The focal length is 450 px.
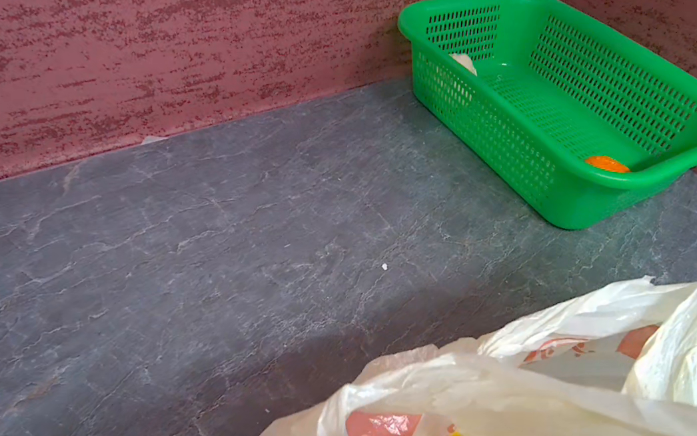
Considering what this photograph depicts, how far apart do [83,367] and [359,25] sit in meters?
0.508

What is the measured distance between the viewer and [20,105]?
0.482m

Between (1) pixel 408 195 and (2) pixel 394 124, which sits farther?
(2) pixel 394 124

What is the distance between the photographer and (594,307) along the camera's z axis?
0.201 meters

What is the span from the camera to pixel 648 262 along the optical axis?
466mm

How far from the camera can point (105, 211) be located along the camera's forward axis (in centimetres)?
46.1

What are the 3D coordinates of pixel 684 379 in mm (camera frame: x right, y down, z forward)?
(149, 67, 190)

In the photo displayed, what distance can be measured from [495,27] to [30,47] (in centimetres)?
58.5

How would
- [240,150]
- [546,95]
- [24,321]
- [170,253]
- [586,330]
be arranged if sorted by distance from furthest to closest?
[546,95]
[240,150]
[170,253]
[24,321]
[586,330]

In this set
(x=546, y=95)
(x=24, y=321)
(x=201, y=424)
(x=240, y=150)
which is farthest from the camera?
(x=546, y=95)

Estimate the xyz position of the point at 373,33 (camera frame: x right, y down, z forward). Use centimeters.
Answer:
(3.6, -23.8, 66.1)

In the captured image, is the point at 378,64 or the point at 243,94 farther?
the point at 378,64

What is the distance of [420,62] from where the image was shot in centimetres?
59.5

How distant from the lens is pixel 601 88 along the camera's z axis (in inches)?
24.52

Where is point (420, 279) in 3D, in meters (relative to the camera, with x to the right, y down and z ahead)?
(0.070, 0.056, 0.430)

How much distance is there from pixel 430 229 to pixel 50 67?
413 mm

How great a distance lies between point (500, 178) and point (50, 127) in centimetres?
50.9

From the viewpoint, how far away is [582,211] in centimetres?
46.0

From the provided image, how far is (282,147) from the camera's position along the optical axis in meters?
0.555

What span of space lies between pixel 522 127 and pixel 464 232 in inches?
4.41

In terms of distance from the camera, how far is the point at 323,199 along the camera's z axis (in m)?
0.497

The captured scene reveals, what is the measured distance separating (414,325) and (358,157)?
230 millimetres

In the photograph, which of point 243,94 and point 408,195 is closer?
point 408,195
